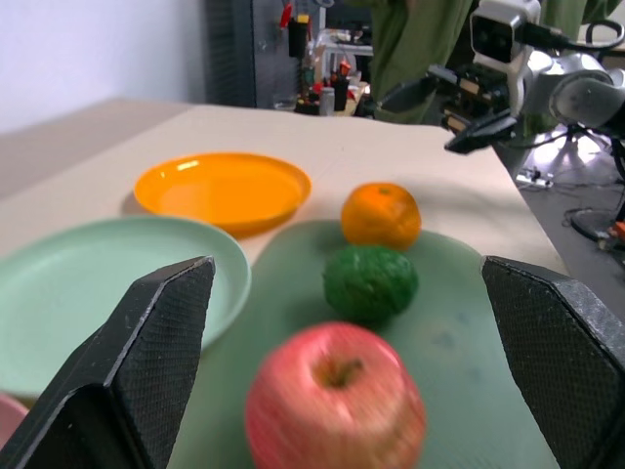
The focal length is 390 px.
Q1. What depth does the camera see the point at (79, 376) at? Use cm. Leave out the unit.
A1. 5.6

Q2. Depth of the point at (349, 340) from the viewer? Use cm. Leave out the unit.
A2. 17.5

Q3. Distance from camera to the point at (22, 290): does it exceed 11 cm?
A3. yes

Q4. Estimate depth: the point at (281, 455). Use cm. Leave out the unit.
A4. 14.4

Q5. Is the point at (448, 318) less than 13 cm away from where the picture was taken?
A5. no

